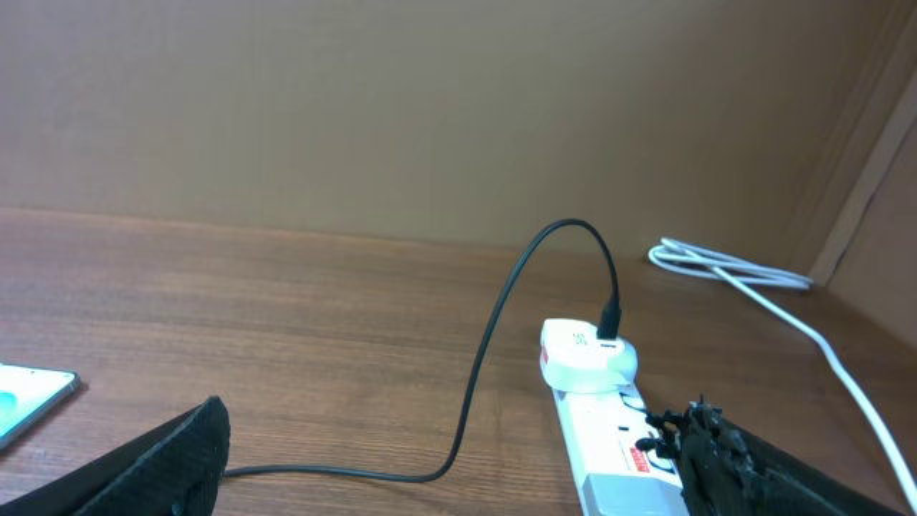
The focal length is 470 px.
In the direction the gripper is pointing, how far off is the phone @ (36, 387)?
A) 178 millimetres
B) 92 millimetres
A) 178 millimetres
How far to the left or right of where the gripper is pointing is the phone @ (36, 387)?
A) 290 millimetres to the right
B) 290 millimetres to the left
B) 290 millimetres to the left
